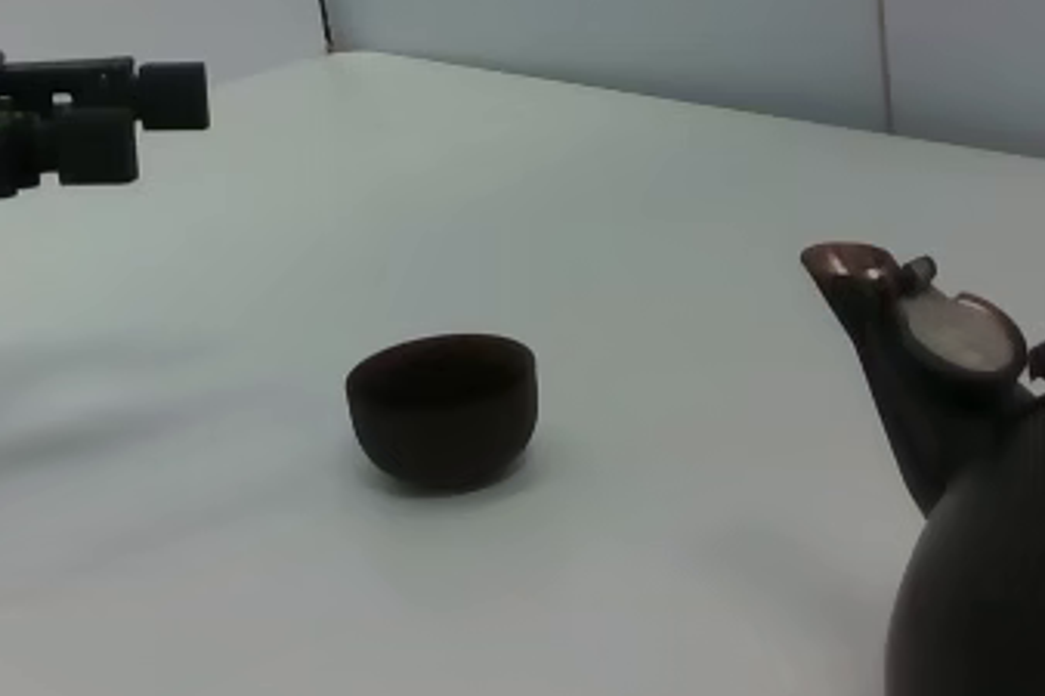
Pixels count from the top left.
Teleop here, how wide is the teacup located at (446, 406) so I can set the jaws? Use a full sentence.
The width across the teacup located at (446, 406) works out to 49 millimetres.
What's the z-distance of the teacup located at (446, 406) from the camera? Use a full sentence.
In this image, the depth of the teacup located at (446, 406) is roughly 483 millimetres.
